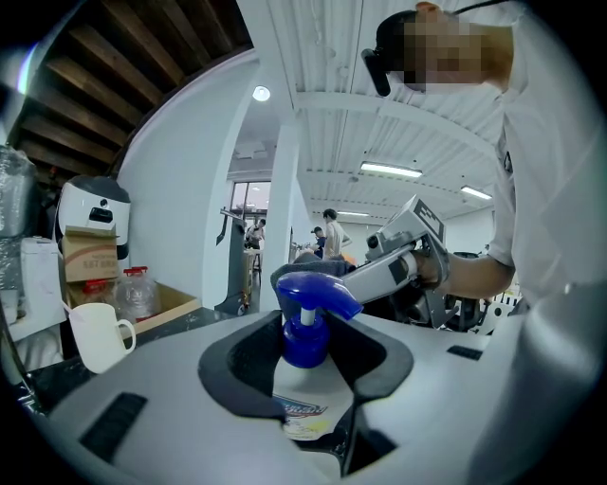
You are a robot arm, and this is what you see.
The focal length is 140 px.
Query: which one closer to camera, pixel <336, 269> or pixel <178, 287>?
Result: pixel <336, 269>
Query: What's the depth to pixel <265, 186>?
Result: ~184.6 inches
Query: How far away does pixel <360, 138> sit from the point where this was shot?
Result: ~77.5 inches
